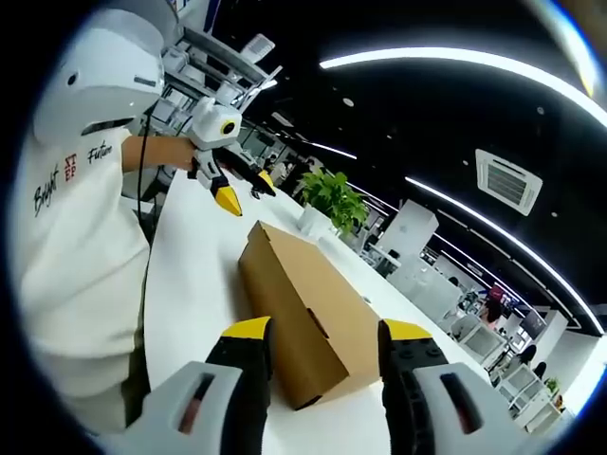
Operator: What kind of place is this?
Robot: It looks like a large indoor office or lab space.
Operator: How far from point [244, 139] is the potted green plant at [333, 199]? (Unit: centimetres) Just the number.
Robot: 493.9
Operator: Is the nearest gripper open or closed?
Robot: It is open.
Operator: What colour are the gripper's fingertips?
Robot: The gripper's fingertips are yellow.
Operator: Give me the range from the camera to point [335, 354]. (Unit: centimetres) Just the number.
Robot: 14.6
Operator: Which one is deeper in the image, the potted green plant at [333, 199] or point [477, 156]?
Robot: point [477, 156]
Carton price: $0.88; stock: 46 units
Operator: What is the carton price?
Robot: $0.88
